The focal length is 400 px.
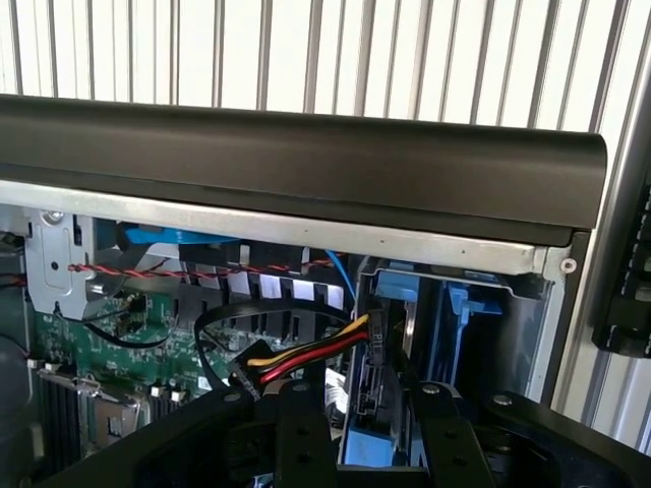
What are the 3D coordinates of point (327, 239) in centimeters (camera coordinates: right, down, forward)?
(0.1, -0.3, 14.8)

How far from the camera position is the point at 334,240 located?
14.7 cm

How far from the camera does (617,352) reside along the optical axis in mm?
262

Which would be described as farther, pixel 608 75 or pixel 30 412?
pixel 30 412

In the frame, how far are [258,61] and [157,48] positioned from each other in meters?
0.091

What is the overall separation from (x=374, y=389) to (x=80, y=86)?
1.188ft

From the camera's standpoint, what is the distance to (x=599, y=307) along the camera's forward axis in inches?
11.35

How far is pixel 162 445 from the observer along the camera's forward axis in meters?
0.082

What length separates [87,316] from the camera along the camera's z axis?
27.4 cm

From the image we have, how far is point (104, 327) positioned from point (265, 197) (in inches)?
11.58

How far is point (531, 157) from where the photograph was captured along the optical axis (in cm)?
12.9

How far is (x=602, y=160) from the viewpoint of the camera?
12.3 cm

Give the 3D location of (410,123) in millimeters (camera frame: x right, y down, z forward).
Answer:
(30, -44, 141)

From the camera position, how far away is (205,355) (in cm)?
34.9

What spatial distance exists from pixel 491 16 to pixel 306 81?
5.42 inches

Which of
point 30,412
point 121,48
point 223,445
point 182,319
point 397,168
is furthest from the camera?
point 30,412

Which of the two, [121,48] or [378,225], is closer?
[378,225]
